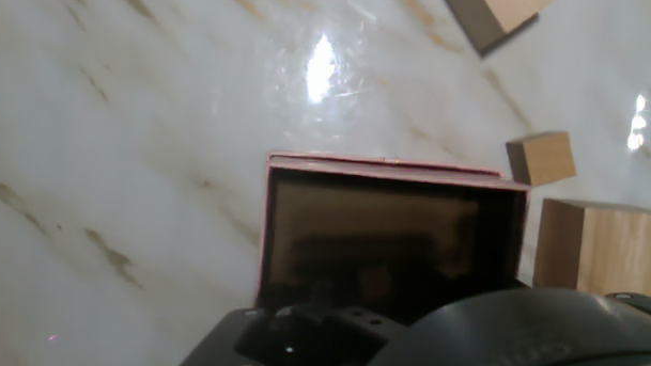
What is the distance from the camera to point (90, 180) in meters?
0.34

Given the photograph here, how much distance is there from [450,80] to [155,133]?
0.21 metres

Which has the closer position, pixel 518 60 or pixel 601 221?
pixel 601 221

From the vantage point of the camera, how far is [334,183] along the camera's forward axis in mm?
334

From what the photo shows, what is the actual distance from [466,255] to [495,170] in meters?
0.06

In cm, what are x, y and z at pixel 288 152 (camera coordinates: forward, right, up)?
(33.9, -2.6, 2.2)

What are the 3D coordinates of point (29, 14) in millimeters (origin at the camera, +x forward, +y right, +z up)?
(329, -199, 113)

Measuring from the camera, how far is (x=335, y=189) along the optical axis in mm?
333

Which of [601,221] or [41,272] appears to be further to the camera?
[41,272]

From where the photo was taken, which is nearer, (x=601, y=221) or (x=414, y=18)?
(x=601, y=221)

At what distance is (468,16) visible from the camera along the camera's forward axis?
1.040 ft

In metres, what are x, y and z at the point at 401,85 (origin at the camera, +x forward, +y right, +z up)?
(0.337, 0.053, 0.068)

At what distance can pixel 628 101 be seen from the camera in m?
0.34

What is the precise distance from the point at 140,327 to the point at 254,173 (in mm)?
136

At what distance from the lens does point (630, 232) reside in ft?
0.95

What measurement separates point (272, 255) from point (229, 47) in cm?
14.7

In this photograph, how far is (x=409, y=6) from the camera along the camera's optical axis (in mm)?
332

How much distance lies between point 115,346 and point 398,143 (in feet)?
0.81

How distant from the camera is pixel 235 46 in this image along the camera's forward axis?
1.091 ft

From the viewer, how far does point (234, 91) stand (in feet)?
1.10

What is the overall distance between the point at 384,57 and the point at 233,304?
0.20 metres
